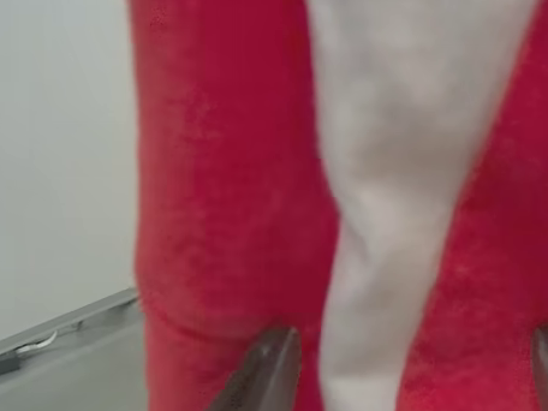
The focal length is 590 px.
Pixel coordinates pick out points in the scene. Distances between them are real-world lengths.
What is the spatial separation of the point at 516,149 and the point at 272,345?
0.176 feet

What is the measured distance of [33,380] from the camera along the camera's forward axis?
3.189 ft

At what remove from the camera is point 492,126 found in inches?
3.69

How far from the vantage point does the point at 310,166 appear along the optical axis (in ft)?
0.341

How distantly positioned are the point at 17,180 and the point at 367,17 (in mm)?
820

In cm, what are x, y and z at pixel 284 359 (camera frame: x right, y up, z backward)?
(0.1, -2.6, -10.3)

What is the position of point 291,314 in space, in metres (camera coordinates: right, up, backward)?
(0.003, -0.020, -0.113)

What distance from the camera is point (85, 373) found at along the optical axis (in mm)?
968

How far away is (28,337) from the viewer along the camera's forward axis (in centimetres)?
90.5

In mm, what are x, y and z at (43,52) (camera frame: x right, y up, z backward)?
(-258, 172, -827)

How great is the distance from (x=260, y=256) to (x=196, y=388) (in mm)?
29

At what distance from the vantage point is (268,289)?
0.364 ft

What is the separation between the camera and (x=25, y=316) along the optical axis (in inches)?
35.20

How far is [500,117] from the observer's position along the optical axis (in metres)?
0.094

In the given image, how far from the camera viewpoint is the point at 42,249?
883 millimetres
